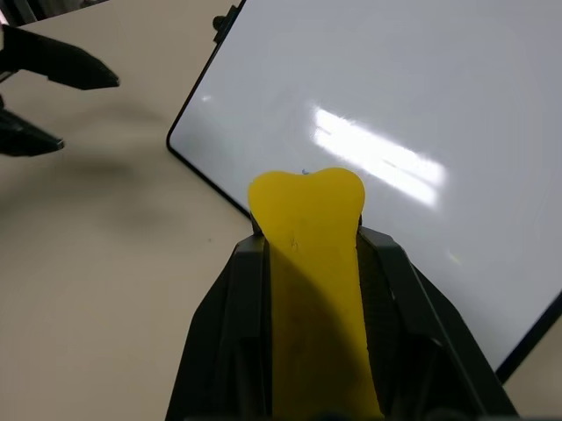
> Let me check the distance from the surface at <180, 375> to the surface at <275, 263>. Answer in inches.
1.5 inches
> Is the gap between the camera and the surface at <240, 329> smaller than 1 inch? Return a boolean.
false
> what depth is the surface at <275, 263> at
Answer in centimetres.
9.0 centimetres
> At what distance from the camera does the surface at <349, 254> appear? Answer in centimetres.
9.0 centimetres
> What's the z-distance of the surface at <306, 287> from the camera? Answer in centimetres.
8.7 centimetres
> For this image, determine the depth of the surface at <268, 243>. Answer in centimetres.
9.3 centimetres
